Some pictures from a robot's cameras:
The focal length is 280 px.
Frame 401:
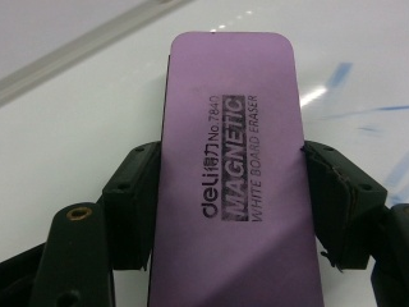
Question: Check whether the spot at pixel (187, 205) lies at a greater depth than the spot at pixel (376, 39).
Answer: no

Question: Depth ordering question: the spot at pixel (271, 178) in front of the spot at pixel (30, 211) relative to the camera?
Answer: yes

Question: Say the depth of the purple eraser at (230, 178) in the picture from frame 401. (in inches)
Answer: 3.3

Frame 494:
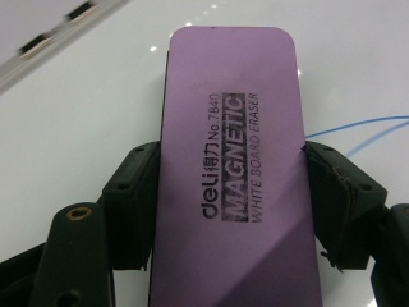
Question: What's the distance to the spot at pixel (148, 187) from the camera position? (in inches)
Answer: 3.0

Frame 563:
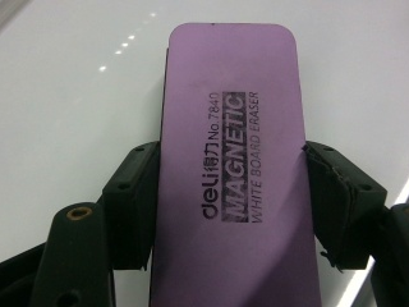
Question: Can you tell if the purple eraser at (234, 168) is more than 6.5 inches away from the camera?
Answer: no

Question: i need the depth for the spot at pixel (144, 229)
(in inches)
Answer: 2.9

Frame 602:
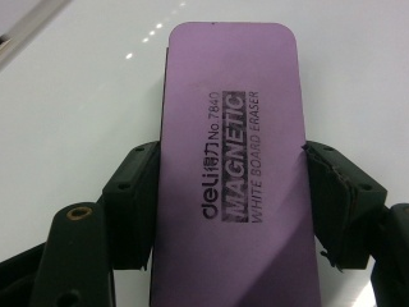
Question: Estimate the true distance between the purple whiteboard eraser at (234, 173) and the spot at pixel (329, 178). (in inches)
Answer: 1.0

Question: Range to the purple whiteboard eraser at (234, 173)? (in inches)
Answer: 3.3

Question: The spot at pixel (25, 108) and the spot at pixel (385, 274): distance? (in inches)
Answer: 7.0

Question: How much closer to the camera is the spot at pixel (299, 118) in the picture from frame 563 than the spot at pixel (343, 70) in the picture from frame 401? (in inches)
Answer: 2.0

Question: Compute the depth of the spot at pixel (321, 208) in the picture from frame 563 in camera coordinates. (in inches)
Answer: 3.0

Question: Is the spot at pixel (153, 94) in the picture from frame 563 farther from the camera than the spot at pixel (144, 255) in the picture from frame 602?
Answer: yes

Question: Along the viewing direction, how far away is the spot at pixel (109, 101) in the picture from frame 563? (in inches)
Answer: 5.7

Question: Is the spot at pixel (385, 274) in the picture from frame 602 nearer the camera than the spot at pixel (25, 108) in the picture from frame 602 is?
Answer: yes

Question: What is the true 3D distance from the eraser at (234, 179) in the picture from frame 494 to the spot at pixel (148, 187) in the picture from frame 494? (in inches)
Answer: 1.0

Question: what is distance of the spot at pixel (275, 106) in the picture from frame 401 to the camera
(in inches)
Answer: 3.6

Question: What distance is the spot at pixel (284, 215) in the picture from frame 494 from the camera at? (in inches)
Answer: 3.1

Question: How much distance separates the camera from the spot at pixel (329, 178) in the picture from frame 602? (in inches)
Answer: 2.9

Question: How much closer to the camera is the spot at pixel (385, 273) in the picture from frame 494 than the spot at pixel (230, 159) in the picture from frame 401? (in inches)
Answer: 0.9

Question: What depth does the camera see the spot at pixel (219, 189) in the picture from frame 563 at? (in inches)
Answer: 3.2

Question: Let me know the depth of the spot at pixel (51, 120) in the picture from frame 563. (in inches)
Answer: 5.8

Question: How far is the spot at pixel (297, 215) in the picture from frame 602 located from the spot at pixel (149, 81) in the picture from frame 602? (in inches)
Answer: 4.1

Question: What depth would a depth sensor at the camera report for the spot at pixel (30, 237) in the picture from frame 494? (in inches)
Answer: 5.0

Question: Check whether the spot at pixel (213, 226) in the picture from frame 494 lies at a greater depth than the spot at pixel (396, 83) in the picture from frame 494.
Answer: no

